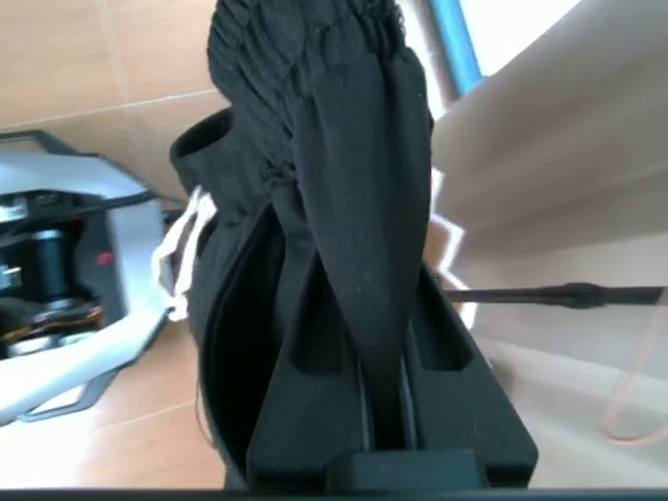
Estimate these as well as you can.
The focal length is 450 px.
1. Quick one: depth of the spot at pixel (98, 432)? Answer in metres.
Close to 1.075 m.
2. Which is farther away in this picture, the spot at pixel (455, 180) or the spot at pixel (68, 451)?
The spot at pixel (455, 180) is deeper.
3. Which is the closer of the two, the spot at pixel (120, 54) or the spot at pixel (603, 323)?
I'd say the spot at pixel (603, 323).
